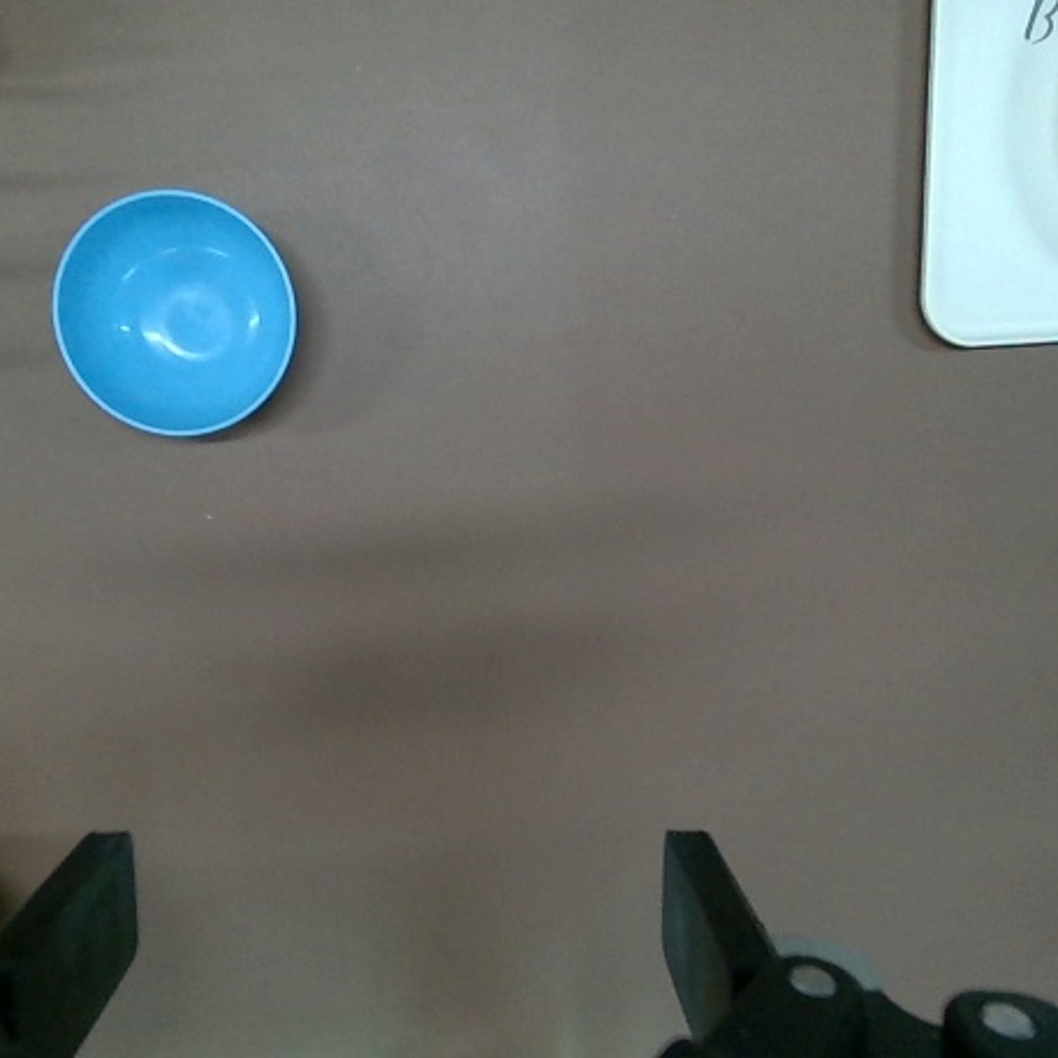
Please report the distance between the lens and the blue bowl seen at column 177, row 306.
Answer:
The camera is 21.1 inches from the blue bowl seen at column 177, row 306.
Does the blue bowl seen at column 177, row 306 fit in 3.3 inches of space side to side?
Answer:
No
